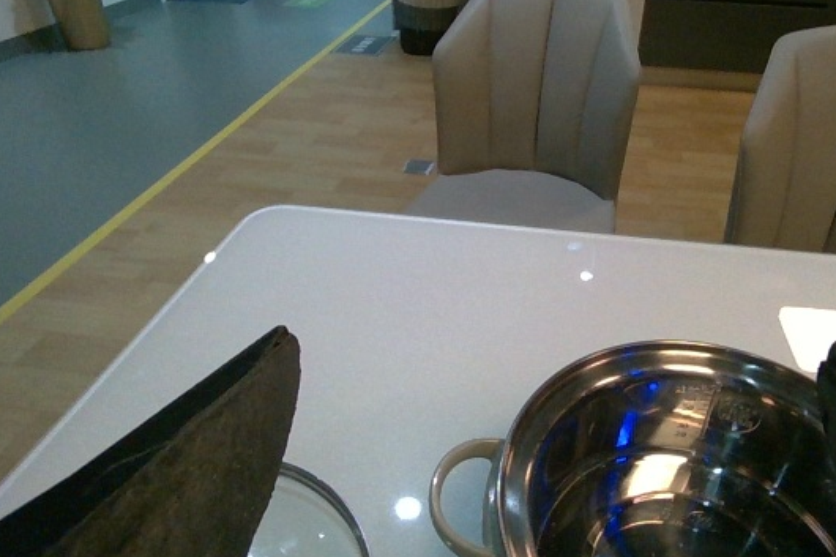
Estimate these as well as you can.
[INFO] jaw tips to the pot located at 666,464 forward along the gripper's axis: 20.3 cm
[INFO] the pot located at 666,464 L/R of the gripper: right
